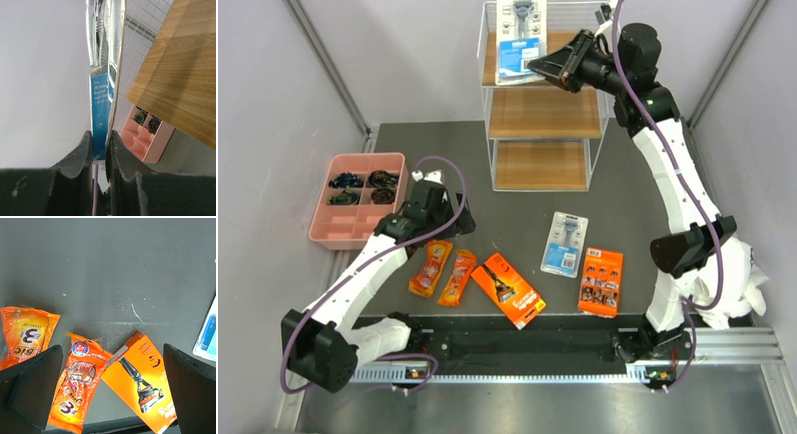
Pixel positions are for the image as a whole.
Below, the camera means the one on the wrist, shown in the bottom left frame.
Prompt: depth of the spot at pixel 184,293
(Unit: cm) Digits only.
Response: 31.2

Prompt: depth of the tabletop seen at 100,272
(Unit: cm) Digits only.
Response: 26.5

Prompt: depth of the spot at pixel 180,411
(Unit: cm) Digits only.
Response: 11.0

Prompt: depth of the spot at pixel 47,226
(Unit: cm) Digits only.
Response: 23.5

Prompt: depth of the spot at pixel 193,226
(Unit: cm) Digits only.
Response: 29.1

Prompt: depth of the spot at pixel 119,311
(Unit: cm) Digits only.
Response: 28.6

